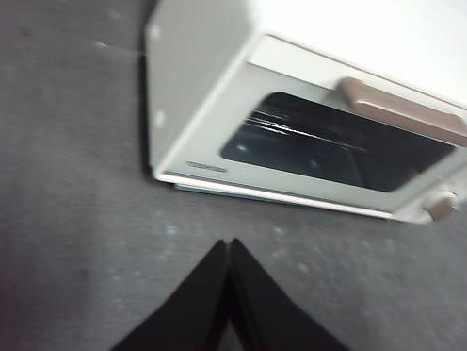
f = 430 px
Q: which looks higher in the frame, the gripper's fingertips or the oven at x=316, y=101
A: In the frame, the oven at x=316, y=101 appears higher than the gripper's fingertips.
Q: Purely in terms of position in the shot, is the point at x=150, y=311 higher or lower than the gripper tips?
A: The point at x=150, y=311 is lower in the shot.
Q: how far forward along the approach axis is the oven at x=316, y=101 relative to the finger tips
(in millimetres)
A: About 211mm along the axis.
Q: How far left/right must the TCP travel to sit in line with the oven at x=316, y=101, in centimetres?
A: 6.5cm right, approximately.
